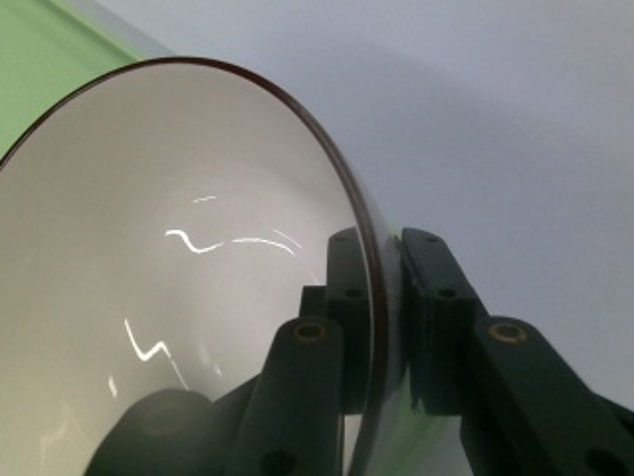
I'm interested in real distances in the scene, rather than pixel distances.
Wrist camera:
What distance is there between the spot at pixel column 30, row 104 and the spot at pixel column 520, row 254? about 22.4 cm
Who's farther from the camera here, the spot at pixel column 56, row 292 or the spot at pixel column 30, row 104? the spot at pixel column 30, row 104
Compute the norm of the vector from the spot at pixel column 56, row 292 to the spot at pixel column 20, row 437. about 4.0 cm
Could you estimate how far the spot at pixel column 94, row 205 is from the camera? about 12.5 cm
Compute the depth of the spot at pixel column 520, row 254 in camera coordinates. about 13.5 cm
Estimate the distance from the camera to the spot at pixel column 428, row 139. about 15.1 cm
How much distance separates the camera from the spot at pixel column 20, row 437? about 12.5 cm
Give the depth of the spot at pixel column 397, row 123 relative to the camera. about 15.6 cm
